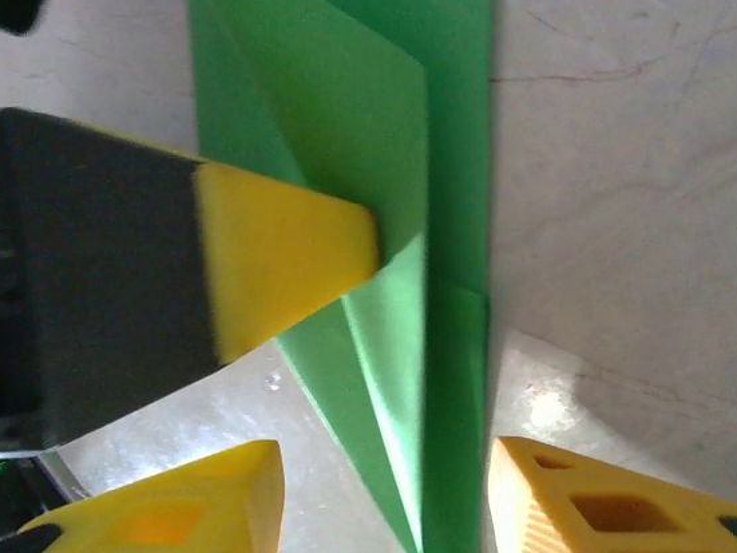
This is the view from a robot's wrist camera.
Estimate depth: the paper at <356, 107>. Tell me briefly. Looks like 4.6 inches.
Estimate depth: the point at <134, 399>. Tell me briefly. Looks like 3.3 inches.
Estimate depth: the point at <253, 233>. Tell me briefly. Looks like 3.6 inches.
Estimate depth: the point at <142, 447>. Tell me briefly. Looks like 9.6 inches.
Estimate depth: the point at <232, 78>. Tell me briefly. Looks like 5.8 inches.
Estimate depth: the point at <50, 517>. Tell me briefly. Looks like 2.7 inches.
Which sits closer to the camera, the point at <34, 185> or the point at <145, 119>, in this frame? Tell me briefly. the point at <34, 185>
